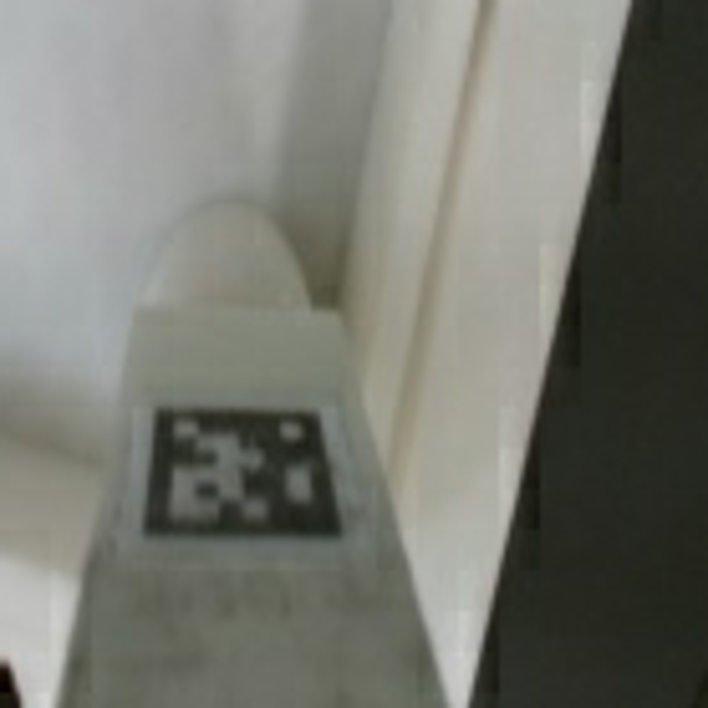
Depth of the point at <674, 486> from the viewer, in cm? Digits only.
17.9
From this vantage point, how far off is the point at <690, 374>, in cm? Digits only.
17.4
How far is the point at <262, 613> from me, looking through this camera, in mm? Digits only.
71
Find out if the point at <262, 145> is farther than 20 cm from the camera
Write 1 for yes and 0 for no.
0
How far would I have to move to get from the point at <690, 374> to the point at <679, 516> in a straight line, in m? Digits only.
0.019
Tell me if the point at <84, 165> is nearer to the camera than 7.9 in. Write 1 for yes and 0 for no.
1
